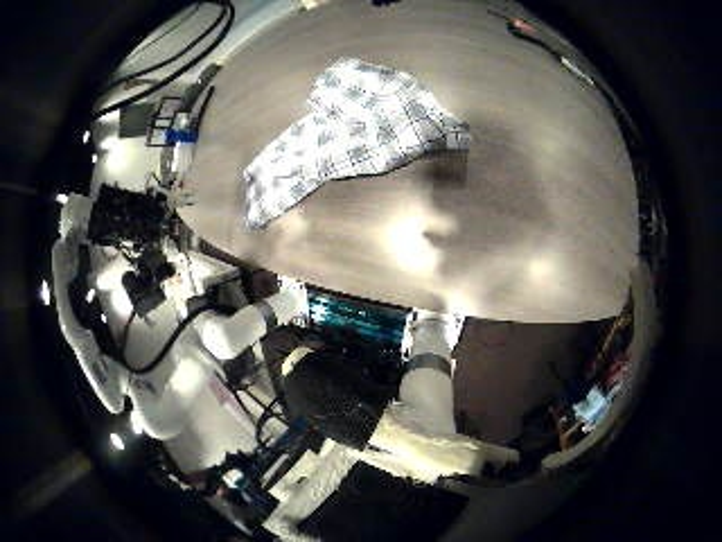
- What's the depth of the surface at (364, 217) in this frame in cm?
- Depth: 32.5 cm.
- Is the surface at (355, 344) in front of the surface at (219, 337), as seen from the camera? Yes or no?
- no
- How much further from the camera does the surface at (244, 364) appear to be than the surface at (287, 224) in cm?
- The surface at (244, 364) is farther by 97.4 cm.
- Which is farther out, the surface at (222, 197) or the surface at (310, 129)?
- The surface at (222, 197) is further.
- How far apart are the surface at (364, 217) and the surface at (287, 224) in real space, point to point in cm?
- Close to 20.9 cm.
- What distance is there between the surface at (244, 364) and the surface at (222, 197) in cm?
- My estimate is 163.8 cm.
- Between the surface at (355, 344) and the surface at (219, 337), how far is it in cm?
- 37.7 cm or so.
